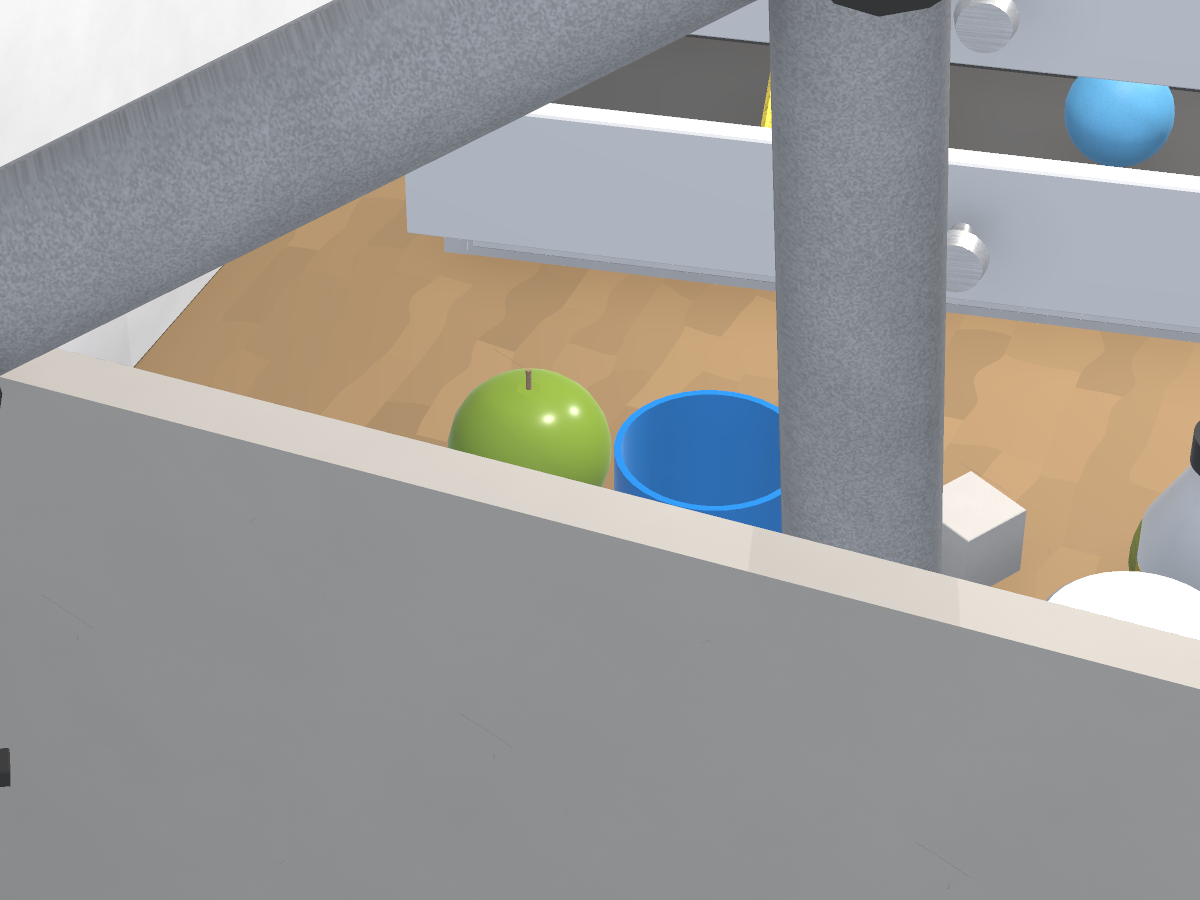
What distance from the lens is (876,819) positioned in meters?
0.95

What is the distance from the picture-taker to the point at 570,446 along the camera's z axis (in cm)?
136.6

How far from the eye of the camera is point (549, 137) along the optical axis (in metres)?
1.37

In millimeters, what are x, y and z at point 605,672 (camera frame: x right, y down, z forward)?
(2, 67, 956)

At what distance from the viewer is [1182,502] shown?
1.22 metres

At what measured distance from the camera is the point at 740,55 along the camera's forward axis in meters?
1.53

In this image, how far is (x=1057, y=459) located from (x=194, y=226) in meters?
0.65

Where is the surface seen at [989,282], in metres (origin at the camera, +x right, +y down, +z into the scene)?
(0.168, -0.072, 1.366)

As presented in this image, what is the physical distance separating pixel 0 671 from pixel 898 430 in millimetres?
316

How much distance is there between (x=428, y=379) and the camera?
58.77 inches

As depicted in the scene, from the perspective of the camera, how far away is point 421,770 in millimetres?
1014

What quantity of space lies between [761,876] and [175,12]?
668 mm

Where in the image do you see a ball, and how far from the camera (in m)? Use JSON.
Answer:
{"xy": [1118, 120], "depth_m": 1.422}

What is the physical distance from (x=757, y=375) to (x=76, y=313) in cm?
64.3

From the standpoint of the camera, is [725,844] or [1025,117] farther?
[1025,117]

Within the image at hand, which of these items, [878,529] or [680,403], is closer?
[878,529]

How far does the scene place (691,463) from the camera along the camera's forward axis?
132.0cm
